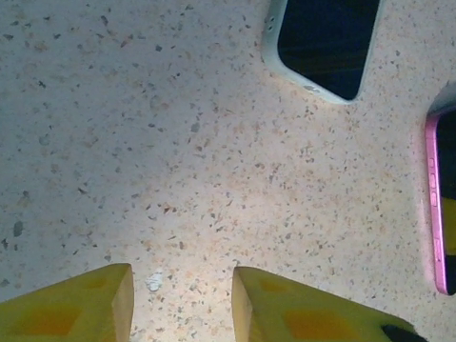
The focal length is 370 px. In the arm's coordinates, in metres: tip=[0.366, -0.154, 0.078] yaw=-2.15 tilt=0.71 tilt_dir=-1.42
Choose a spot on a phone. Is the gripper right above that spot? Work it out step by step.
Phone: pixel (317, 38)
Where the gripper would land: (94, 231)
Offset right in the picture ~ 0.117 m
Offset up in the picture ~ 0.091 m
Picture right, in the arm's axes = (cos(yaw), sin(yaw)) = (cos(-2.15), sin(-2.15)) = (-0.547, -0.837)
Picture up, in the arm's axes = (-sin(yaw), cos(yaw)) = (0.837, -0.547)
Move = offset right * picture right + offset up * picture up = 0.117 * (-0.547, -0.837) + 0.091 * (0.837, -0.547) = (0.012, -0.148) m
Goal = tip + move = (0.366, -0.154) + (0.012, -0.148) = (0.378, -0.302) m
Length of the move = sqrt(0.012**2 + (-0.148)**2) = 0.148 m
Lined up (within 0.02 m)? 0.148 >= 0.02, so no
